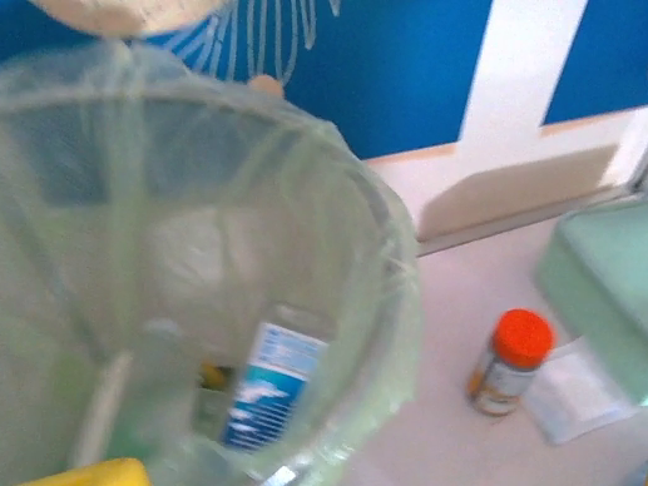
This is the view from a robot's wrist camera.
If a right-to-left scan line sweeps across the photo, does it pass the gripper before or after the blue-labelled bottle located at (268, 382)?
Before.

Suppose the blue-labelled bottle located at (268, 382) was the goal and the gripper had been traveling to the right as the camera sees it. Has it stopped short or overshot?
Overshot.

